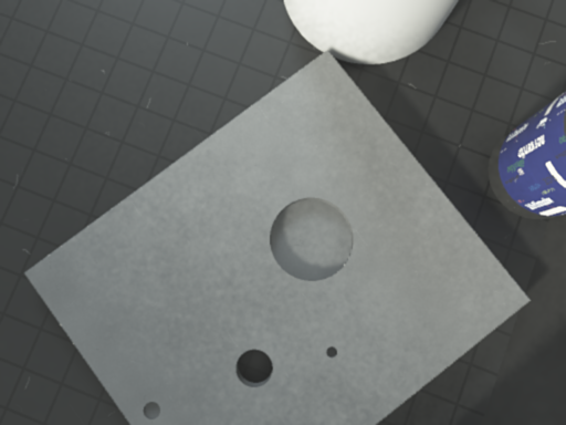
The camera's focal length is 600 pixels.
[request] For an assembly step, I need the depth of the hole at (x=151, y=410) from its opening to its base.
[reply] About 0.3 cm.
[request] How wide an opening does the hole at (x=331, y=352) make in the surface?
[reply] About 0.5 cm.
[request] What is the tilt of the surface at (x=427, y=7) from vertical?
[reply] About 1 deg.
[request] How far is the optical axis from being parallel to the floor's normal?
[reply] About 8 deg.
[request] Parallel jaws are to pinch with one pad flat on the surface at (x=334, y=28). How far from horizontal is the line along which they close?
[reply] About 1 deg.
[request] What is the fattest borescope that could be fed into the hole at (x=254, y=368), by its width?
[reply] About 1.7 cm.
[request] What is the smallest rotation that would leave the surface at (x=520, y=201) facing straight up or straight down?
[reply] About 90 deg.
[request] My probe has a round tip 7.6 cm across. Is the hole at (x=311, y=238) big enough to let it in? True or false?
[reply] False.
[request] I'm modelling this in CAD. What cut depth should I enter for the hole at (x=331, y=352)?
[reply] About 0.4 cm.
